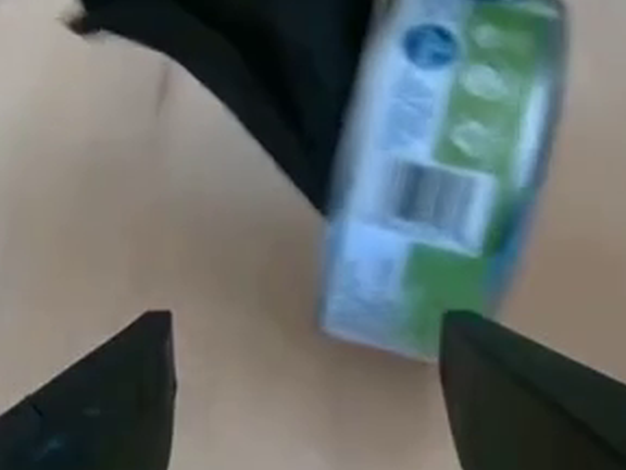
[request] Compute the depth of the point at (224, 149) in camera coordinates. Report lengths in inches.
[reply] About 8.9 in
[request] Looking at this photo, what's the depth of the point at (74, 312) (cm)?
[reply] About 19.2 cm
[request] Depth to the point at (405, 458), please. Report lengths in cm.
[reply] About 17.3 cm
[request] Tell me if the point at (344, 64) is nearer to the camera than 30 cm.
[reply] Yes
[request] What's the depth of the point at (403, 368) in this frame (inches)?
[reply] About 7.3 in
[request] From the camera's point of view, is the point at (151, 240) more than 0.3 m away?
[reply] No
